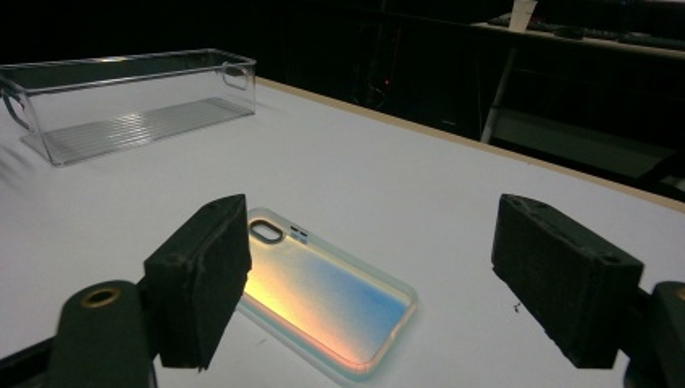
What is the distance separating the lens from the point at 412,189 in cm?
35.6

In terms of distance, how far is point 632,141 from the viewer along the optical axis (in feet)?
4.57

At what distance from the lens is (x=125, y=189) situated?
1.010ft

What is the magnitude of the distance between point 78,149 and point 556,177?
520 millimetres

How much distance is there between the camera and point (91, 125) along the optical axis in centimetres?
34.5

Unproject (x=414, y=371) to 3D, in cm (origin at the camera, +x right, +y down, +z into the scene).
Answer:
(3.9, 9.5, 18.7)

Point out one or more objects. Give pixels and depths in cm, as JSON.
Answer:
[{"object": "bin", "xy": [128, 101], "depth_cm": 36.4}, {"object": "phone case", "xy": [327, 295], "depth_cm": 22.8}]

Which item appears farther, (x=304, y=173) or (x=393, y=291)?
(x=304, y=173)

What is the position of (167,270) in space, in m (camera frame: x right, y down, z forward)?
(-0.031, 0.014, 0.062)

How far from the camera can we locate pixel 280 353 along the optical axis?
0.19 metres

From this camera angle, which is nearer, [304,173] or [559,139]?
[304,173]

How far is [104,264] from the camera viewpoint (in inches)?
9.09

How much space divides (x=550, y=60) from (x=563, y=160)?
441 millimetres

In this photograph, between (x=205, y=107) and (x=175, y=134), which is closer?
(x=175, y=134)

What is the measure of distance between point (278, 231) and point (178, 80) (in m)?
0.24

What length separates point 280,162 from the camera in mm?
383

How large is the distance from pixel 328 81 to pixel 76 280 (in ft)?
5.87

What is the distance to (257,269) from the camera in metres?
0.24
